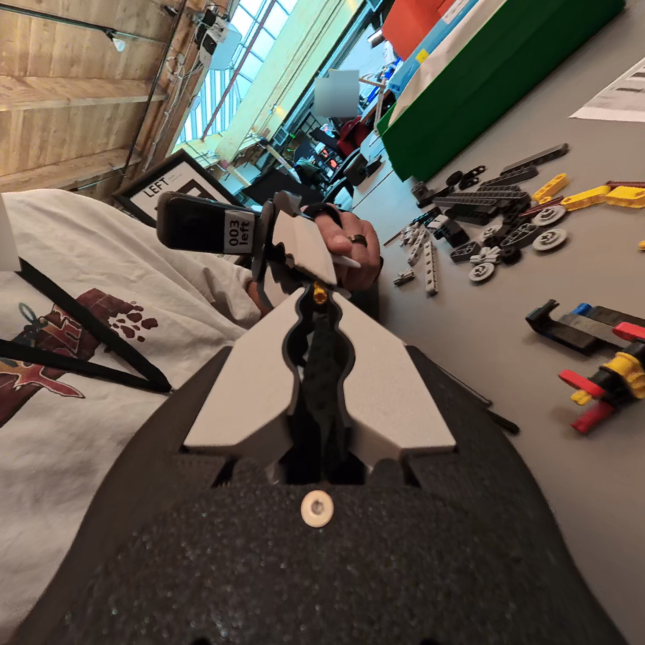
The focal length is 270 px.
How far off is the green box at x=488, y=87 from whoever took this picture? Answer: 14.0 inches
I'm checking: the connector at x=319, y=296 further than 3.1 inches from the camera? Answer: Yes
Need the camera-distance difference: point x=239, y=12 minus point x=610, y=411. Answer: 161.3 inches
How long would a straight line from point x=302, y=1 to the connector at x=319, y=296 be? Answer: 284.8 inches
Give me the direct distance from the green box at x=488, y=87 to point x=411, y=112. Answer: 3.9 inches
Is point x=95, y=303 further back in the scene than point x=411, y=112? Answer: No
